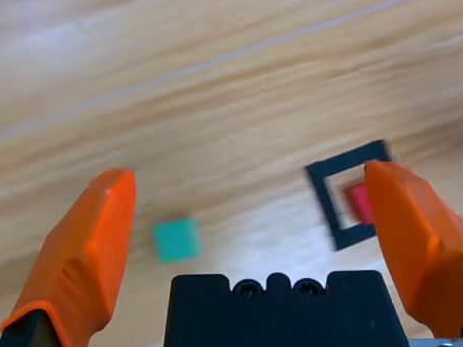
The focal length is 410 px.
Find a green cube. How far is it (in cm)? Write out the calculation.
Location: (177, 239)
Edge pixels: (172, 221), (180, 261)
Span in pixels = sqrt((180 - 172)**2 + (261 - 221)**2) = 41 px
Real span ~ 4.2 cm
Depth = focal length * real span / span in pixels = 410 * 4.2 / 41 = 42.0 cm
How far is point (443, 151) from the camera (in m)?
0.476
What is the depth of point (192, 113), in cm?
47.7
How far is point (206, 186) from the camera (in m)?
0.467
